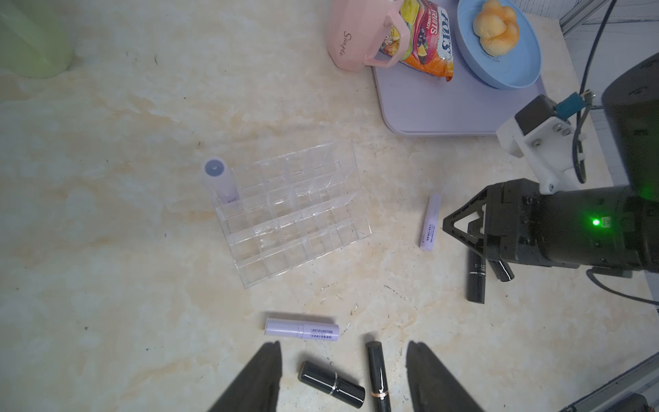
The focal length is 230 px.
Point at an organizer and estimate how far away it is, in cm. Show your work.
Position in the image: (296, 215)
Edges: (224, 233), (360, 182)
Apparent size = √((360 − 224)² + (233 − 182)²) = 145 px
Physical size ≈ 17.6 cm
Depth = focal length × physical size / apparent size = 230 × 17.6 / 145 = 27.9 cm
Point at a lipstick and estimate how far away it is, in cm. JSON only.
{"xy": [374, 346], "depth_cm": 26.3}
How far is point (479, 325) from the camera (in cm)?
32.8
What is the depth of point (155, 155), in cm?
24.5
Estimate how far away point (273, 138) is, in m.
0.287
